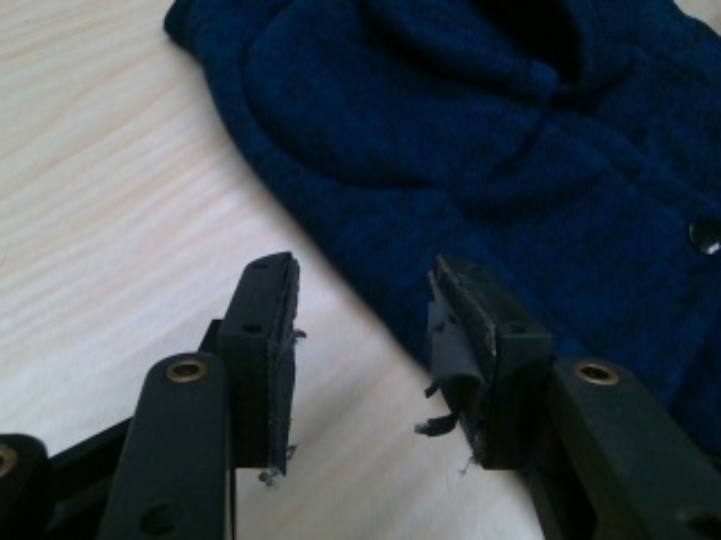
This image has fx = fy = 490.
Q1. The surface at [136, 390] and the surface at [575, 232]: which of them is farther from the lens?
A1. The surface at [575, 232].

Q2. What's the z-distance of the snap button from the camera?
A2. 15.9 cm.

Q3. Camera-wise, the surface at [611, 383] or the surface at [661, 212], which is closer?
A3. The surface at [611, 383].

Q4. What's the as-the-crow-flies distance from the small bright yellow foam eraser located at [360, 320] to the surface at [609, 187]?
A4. Not in this picture.

